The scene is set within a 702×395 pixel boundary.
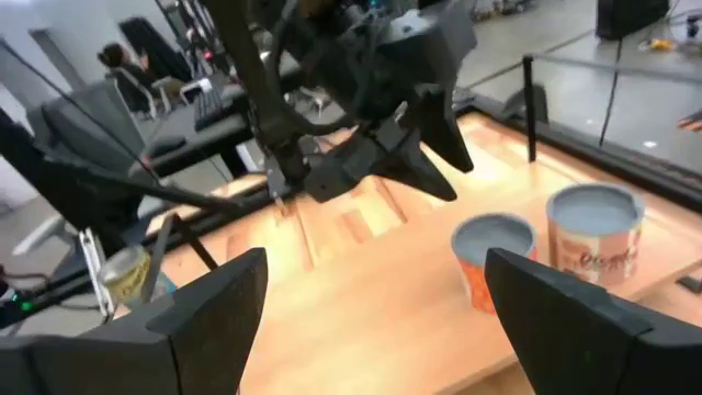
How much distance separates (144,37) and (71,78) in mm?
1111

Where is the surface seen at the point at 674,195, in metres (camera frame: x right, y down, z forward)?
(0.345, -0.005, 0.372)

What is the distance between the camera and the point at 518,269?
3.53 inches

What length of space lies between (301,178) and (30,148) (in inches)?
16.40

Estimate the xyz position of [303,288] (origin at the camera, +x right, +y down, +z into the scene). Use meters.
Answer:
(-0.051, 0.098, 0.399)

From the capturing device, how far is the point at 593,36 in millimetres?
2846

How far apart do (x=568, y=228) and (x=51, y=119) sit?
1.884m

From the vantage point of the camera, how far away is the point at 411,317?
320mm

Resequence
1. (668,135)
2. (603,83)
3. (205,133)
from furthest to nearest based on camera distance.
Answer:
(603,83) > (668,135) > (205,133)

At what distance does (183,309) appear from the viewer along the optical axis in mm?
66

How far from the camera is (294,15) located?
226 millimetres

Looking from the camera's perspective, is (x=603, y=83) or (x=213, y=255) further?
(x=603, y=83)

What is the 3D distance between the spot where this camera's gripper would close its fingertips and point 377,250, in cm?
30.1

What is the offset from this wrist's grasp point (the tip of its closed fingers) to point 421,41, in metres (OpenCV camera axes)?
(0.032, -0.111, 0.097)

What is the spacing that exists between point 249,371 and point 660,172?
486 mm

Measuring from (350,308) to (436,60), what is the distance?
243 millimetres

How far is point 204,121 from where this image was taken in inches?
41.60

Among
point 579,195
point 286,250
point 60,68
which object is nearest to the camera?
point 579,195

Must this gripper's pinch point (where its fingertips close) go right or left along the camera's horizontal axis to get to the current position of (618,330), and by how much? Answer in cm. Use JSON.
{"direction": "right", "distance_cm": 3.7}

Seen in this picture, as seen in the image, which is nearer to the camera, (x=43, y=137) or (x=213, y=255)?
(x=213, y=255)

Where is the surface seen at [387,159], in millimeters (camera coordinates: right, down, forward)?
(27, -27, 241)

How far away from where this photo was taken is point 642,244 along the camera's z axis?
0.301 m

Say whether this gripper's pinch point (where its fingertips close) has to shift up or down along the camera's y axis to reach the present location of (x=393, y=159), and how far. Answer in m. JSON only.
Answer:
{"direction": "up", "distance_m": 0.046}

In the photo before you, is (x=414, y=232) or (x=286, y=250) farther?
(x=286, y=250)

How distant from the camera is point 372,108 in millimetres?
246

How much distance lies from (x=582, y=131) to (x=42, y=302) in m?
2.306

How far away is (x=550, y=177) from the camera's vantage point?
1.344 ft
